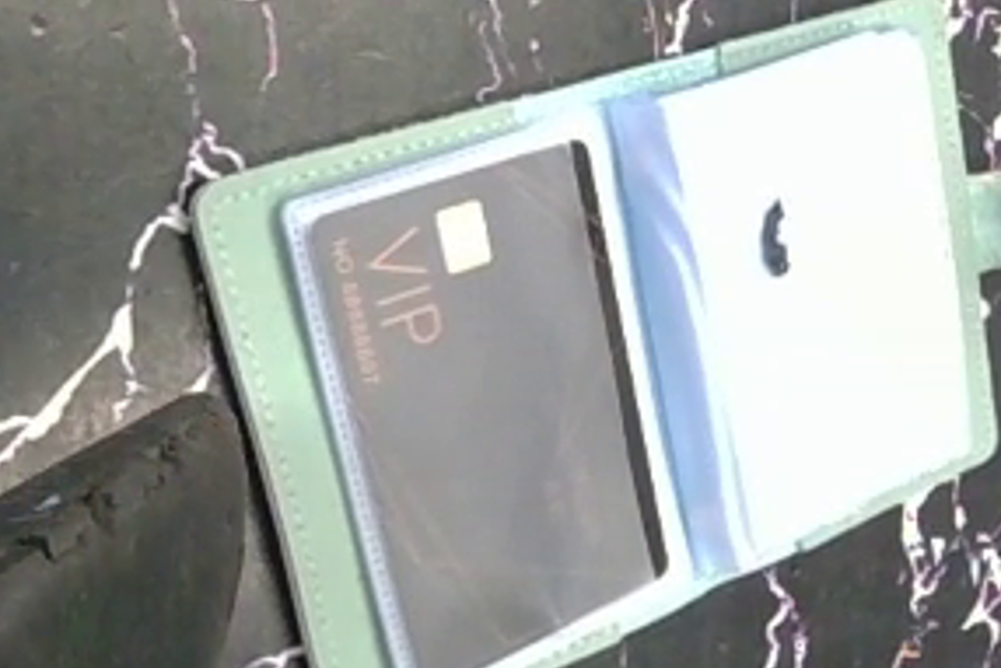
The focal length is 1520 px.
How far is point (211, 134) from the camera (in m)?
0.237
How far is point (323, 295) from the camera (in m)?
0.241
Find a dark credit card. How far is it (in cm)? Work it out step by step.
Pixel: (463, 264)
Edges: (434, 182), (547, 633)
Span in the image = sqrt((547 - 434)**2 + (633 - 182)**2) = 465 px
Real span ~ 8.4 cm
Depth = focal length * real span / span in the image = 1520 * 8.4 / 465 = 27.5 cm
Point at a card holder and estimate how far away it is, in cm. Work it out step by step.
Pixel: (680, 243)
Edges: (627, 71), (761, 563)
Span in the image = sqrt((761 - 627)**2 + (563 - 71)**2) = 510 px
Real span ~ 9.9 cm
Depth = focal length * real span / span in the image = 1520 * 9.9 / 510 = 29.5 cm
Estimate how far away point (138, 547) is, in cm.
12.0
